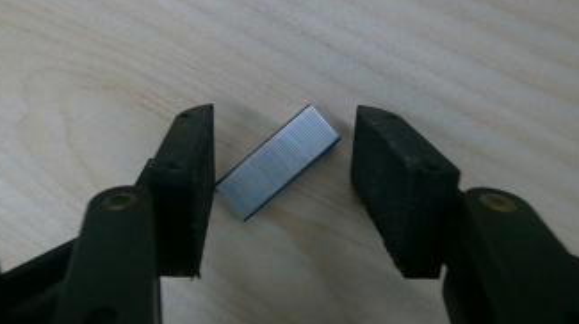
Operator: Estimate the staple strip at (277, 161)'s real width, not how big it looks in the image. (in cm) Number only.
Robot: 1.2
Operator: What is the distance between the camera and the staple strip at (277, 161)? (in cm) Number only.
Robot: 10.2
Operator: The staple strip at (277, 161): how long? (in cm) Number only.
Robot: 3.4
